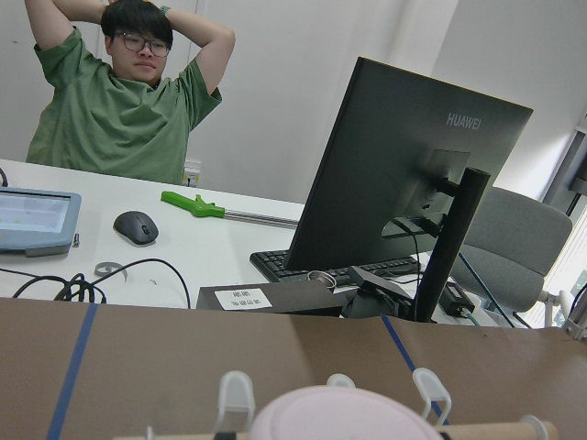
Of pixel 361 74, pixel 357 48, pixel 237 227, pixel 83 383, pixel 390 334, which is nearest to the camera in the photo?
pixel 83 383

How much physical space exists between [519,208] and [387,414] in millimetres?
1677

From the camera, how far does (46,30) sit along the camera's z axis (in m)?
1.055

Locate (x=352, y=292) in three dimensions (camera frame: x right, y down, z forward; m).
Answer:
(0.120, 0.154, 0.878)

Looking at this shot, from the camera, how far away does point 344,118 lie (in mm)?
535

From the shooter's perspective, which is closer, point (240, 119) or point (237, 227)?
point (237, 227)

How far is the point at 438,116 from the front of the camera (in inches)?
25.34

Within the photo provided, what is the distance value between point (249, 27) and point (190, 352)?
2054 mm

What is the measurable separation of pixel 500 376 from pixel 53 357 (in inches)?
22.01

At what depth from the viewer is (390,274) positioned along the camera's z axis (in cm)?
100.5

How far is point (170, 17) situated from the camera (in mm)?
1182

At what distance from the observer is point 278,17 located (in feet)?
7.222

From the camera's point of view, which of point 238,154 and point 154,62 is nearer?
point 154,62

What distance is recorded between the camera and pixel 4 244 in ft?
2.267

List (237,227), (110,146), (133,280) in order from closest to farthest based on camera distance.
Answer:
(133,280)
(237,227)
(110,146)

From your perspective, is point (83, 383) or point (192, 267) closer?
point (83, 383)

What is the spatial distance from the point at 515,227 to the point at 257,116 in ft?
4.741

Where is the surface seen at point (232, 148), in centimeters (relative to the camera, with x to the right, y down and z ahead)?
(-35.9, -40.3, 245.2)

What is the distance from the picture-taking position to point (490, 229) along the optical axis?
169.3 centimetres

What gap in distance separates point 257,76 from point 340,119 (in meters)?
1.905

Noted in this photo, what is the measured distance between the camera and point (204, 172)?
8.130ft

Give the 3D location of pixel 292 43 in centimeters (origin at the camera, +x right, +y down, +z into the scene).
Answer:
(-1.3, -94.0, 227.4)

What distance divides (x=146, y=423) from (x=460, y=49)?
1870 mm
